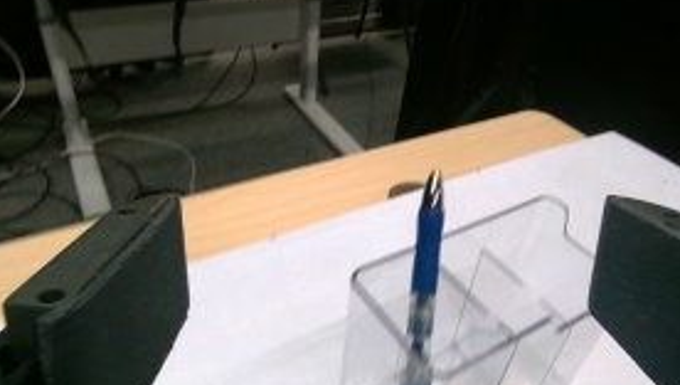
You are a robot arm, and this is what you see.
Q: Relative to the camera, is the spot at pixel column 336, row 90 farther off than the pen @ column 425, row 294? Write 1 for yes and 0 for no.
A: 1
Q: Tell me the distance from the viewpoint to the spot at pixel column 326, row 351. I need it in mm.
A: About 313mm.
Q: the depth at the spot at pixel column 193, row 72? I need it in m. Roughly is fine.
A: About 2.08m.
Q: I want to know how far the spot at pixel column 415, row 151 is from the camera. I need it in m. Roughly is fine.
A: About 0.54m.
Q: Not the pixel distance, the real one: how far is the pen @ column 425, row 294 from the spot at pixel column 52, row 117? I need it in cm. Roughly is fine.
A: About 181cm.
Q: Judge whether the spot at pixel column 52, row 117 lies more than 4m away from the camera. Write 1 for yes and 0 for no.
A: 0
